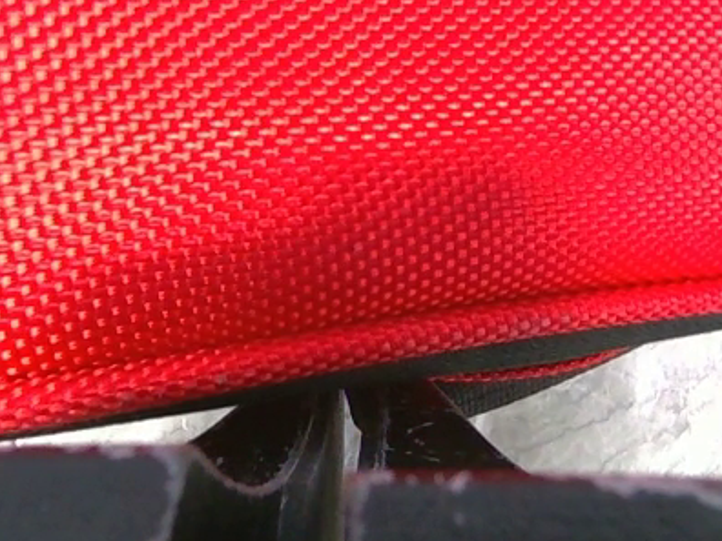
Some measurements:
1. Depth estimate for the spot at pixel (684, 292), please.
Looks like 0.100 m.
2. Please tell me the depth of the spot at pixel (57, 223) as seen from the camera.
Around 0.082 m.
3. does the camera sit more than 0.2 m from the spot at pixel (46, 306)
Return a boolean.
False
